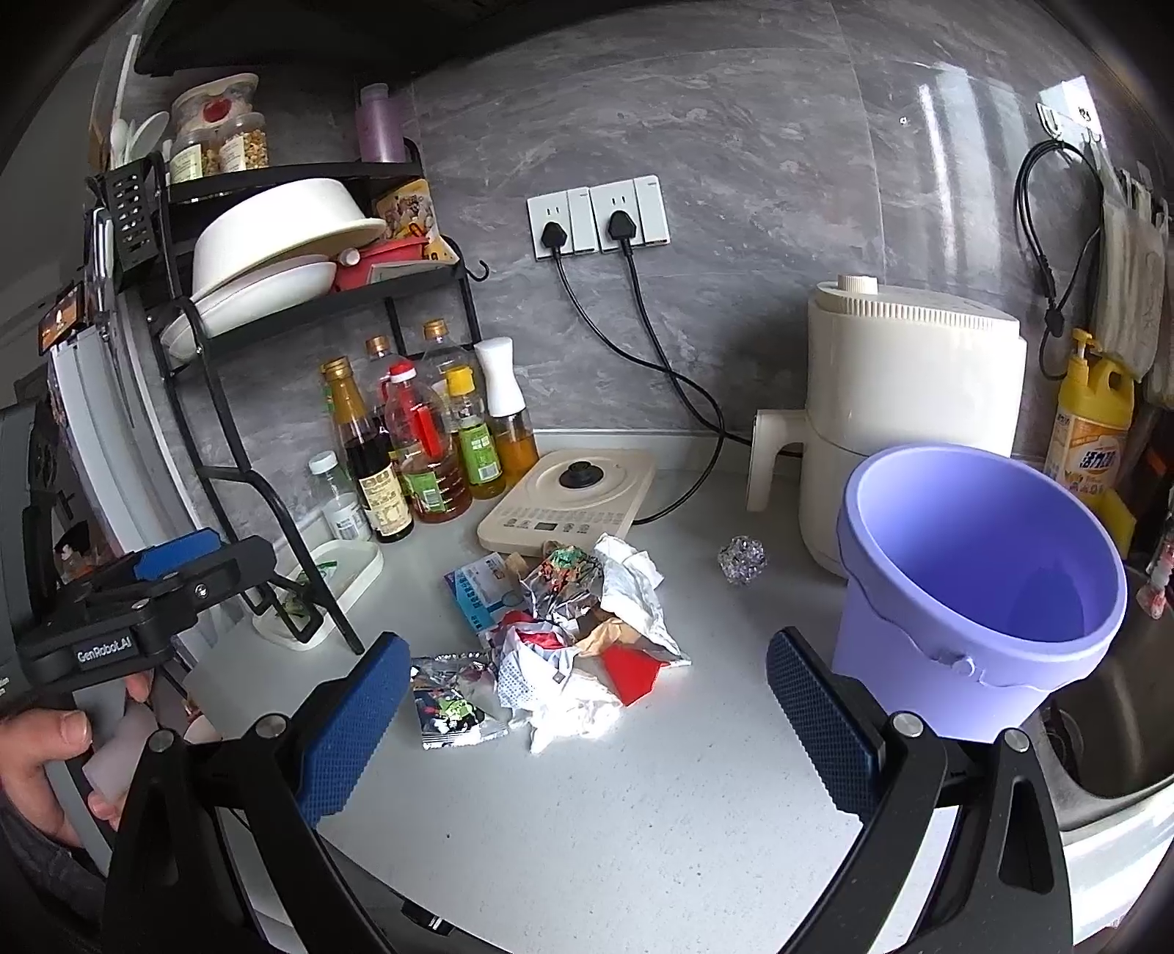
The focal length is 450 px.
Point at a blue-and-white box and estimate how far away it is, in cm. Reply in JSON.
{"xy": [478, 588], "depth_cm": 42.7}
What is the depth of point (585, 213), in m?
0.471
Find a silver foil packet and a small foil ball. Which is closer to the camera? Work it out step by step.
Silver foil packet: pixel (452, 701), depth ≈ 29.0 cm
Small foil ball: pixel (743, 560), depth ≈ 38.2 cm
Comparison: 29.0 < 38.2
Answer: silver foil packet
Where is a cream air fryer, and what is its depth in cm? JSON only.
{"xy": [903, 412], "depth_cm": 27.0}
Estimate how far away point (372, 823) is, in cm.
23.8
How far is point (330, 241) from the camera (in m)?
0.311
